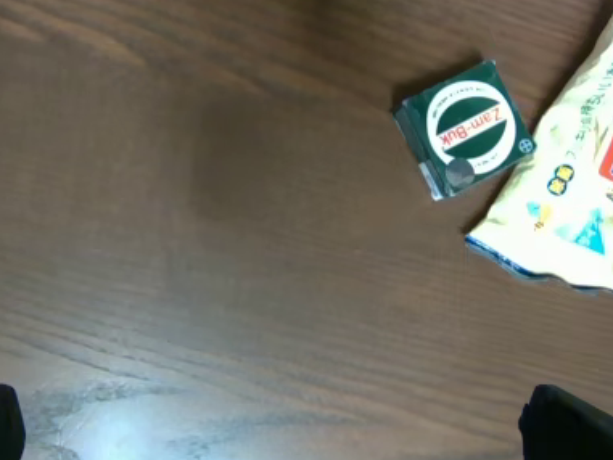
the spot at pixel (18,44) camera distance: 29 centimetres
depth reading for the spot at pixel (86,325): 29 centimetres
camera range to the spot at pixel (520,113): 35 centimetres
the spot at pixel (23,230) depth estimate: 28 centimetres
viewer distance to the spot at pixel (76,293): 29 centimetres
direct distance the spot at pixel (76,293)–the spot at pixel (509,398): 27 centimetres
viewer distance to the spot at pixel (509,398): 34 centimetres
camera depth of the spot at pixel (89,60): 30 centimetres
